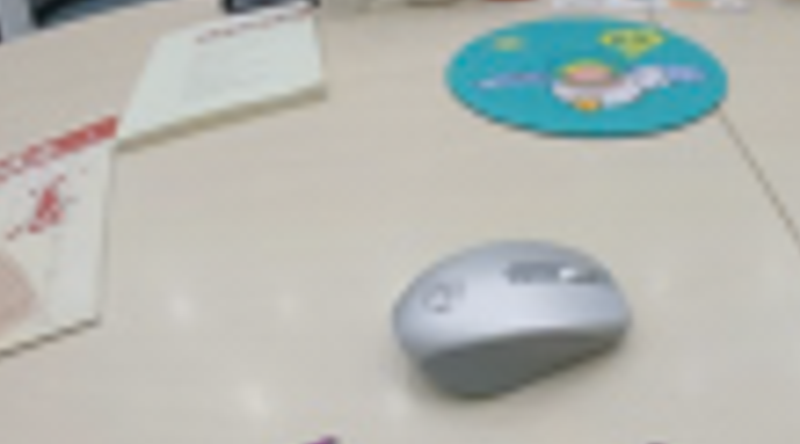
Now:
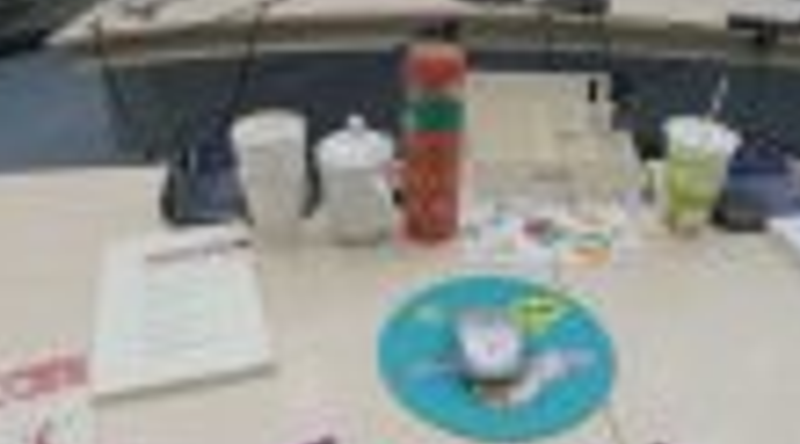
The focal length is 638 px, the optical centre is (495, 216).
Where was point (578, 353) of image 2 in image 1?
[681, 69]
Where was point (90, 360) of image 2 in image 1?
[123, 117]
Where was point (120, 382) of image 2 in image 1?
[150, 122]
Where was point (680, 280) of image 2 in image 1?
[790, 27]
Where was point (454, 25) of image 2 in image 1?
out of view
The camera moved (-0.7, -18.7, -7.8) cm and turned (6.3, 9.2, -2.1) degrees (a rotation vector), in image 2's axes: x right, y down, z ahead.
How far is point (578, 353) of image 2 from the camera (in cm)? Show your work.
In image 1: (681, 69)
Lens distortion: too large to triangulate
Depth by eye: about 58.6 cm
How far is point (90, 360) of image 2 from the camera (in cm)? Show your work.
In image 1: (123, 117)
Lens distortion: too large to triangulate
Depth by eye: about 51.4 cm
